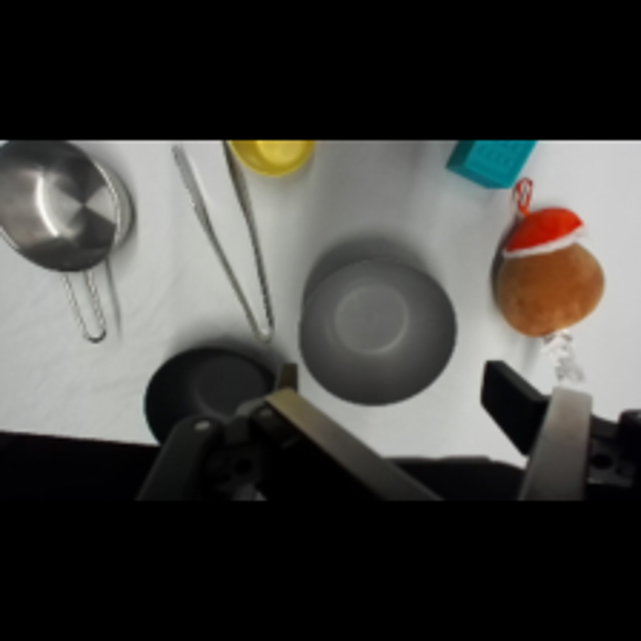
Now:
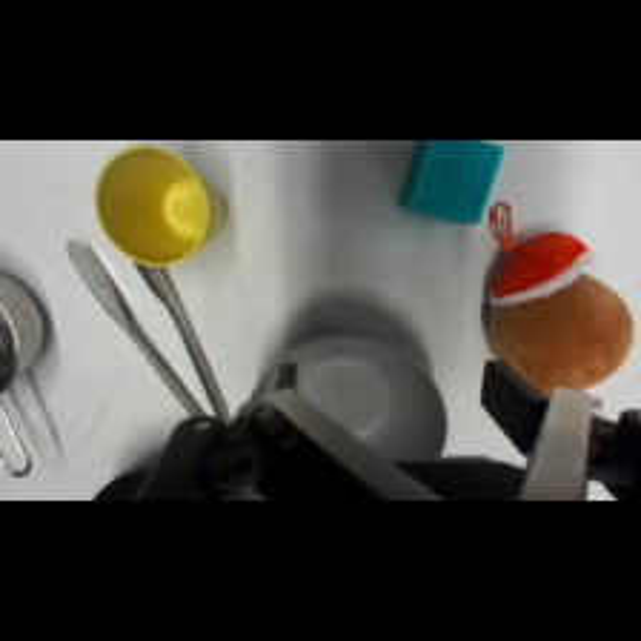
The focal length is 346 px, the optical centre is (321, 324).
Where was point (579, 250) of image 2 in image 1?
[577, 224]
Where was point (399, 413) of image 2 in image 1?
[413, 338]
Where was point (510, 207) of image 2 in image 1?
[532, 183]
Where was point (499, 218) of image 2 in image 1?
[522, 191]
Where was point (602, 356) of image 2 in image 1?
[579, 302]
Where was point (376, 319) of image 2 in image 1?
[410, 257]
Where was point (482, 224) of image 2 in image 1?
[508, 193]
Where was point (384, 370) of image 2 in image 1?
[408, 301]
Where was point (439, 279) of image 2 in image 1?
[465, 232]
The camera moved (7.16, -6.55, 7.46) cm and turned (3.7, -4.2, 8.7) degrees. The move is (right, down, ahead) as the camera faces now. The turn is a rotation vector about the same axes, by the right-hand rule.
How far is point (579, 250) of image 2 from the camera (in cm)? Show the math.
Match in image 1: (577, 224)
Lens distortion: small
With the camera's turn undone = (577, 224) rotated by (-3.7, 4.2, -8.7) degrees = (595, 202)
Parallax in y = 202 - 250 = -48 px
Pixels from centre = 202 - 324 = -122 px
Depth = (focal length * move down - pixels from centre * move ahead) / parallax = (346 * (-6.55) - (-122) * 7.46) / (-48) = (-2266.3 - (-910.12)) / (-48) = -1356.18 / (-48) = 28.3 cm
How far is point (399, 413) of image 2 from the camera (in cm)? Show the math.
Match in image 1: (413, 338)
Lens distortion: small
With the camera's turn undone = (413, 338) rotated by (-3.7, 4.2, -8.7) degrees = (444, 345)
Parallax in y = 345 - 413 = -68 px
Pixels from centre = 345 - 324 = 21 px
Depth = (focal length * move down - pixels from centre * move ahead) / parallax = (346 * (-6.55) - 21 * 7.46) / (-68) = (-2266.3 - 156.66) / (-68) = -2422.96 / (-68) = 35.6 cm
